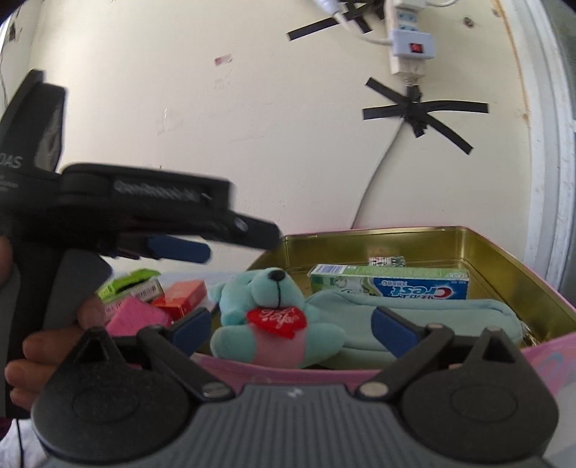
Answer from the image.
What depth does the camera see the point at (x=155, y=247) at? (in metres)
0.194 m.
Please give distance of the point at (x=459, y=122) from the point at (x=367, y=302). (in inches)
13.2 in.
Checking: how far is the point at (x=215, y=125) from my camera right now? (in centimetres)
40.6 cm.
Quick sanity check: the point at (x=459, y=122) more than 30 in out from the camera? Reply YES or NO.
NO.
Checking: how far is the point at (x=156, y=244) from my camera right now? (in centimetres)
19.3 cm.
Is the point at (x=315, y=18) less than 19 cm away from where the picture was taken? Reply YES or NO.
NO.
